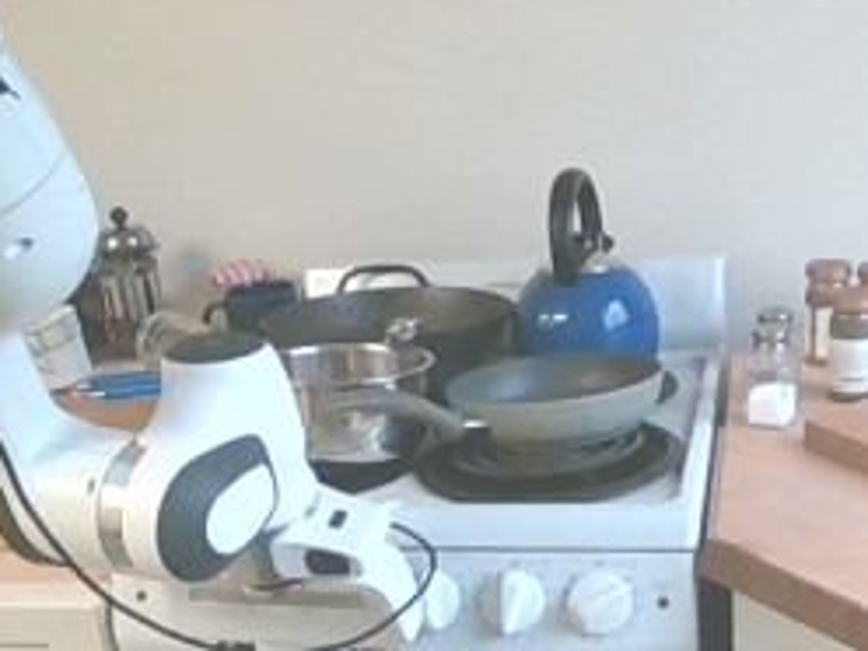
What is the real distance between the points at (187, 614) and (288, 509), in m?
0.158
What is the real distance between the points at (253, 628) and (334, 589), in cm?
8.5
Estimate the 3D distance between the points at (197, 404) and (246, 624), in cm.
22.9
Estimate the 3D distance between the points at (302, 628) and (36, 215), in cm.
42.9
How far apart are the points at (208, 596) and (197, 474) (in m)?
0.213
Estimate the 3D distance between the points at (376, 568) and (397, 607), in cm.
3.4
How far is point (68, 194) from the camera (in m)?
0.703
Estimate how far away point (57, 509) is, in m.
0.874
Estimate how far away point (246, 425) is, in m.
0.903
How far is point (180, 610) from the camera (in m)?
1.057
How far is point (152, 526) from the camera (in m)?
0.849
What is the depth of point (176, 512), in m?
0.845
